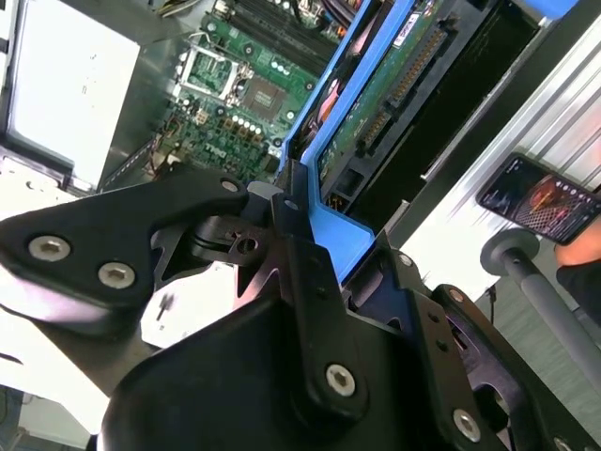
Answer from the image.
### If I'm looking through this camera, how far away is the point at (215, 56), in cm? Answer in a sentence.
The point at (215, 56) is at a depth of 38.5 cm.

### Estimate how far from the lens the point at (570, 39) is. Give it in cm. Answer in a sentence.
The camera's distance to the point at (570, 39) comes out to 24.1 cm.

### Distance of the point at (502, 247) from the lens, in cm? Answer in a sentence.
Relative to the camera, the point at (502, 247) sits at a depth of 52.2 cm.

